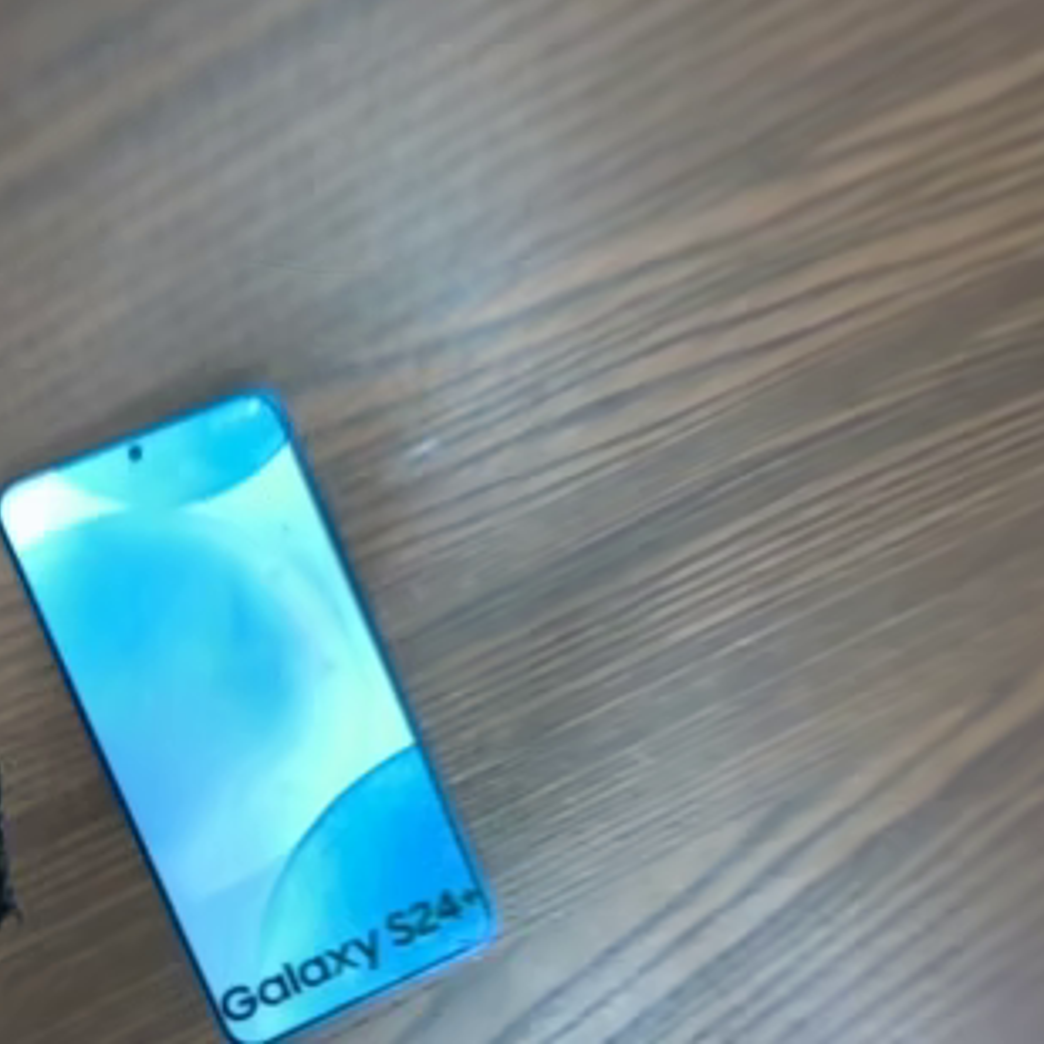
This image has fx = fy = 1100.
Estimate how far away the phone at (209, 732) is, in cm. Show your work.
True size ≈ 7.2 cm
Edges: (109, 775), (382, 659)
Size in the image = √((382 - 109)² + (775 - 659)²) = 297 px
Depth = focal length × true size / size in the image = 1100 × 7.2 / 297 = 26.7 cm
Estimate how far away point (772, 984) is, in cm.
30.9
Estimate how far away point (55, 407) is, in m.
0.28
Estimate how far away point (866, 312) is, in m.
0.31
